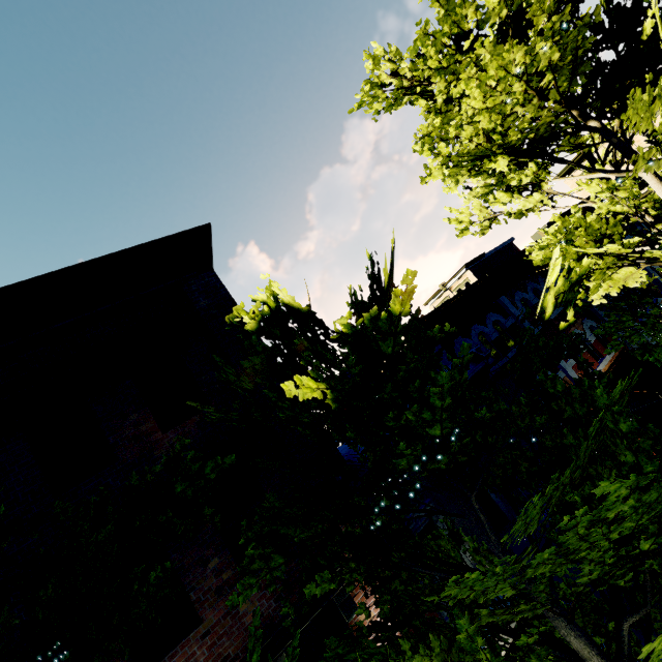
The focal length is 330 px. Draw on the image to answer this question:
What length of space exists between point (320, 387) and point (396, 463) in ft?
4.51

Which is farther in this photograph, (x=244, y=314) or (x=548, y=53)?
(x=548, y=53)

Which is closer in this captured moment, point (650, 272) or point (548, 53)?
point (548, 53)

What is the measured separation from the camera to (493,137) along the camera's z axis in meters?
8.68

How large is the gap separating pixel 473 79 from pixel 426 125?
5.15ft

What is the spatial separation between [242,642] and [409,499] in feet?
12.3

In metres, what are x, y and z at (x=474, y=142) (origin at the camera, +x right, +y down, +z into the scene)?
(3.88, -5.11, 8.97)

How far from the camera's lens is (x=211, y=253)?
349 inches

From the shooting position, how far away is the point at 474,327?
1155 cm

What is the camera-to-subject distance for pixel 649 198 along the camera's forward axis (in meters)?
9.66

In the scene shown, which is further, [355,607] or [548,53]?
[548,53]

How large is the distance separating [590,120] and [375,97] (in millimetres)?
5828

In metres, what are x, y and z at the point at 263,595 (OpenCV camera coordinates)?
(-1.16, 4.53, 5.67)

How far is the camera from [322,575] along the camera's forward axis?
3.87m

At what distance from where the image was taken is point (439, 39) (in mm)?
8320

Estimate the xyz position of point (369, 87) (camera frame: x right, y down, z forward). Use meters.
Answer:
(1.20, -7.55, 10.26)

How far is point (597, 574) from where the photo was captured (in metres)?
3.04

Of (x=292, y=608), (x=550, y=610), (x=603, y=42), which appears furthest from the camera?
(x=603, y=42)

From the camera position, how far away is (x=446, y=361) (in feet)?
34.2

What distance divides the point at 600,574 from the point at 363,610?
245cm

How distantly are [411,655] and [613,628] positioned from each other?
336cm

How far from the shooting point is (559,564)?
9.48ft

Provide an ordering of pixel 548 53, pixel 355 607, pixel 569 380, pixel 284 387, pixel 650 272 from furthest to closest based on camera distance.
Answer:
pixel 650 272, pixel 569 380, pixel 548 53, pixel 355 607, pixel 284 387
